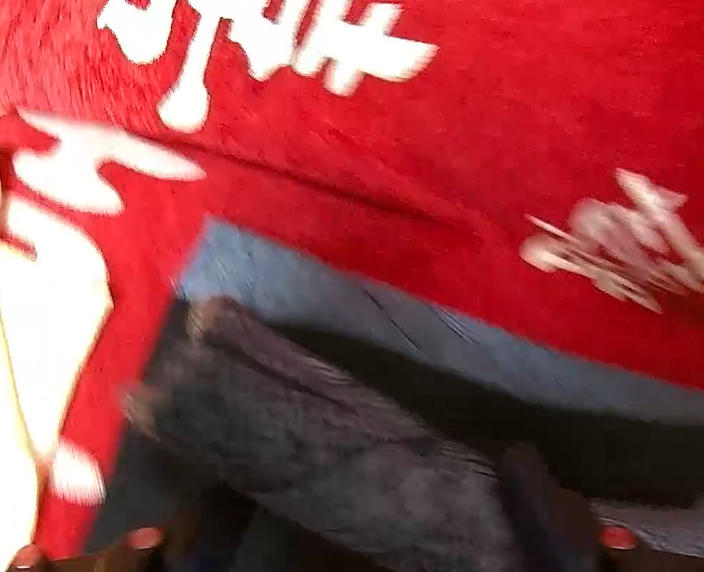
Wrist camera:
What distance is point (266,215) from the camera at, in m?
0.254 m.
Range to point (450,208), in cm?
28.2 cm.
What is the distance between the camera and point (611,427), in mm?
239 mm.
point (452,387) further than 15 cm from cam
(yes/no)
Yes.
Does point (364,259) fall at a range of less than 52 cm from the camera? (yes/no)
Yes.
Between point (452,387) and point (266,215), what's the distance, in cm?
14.4 cm.
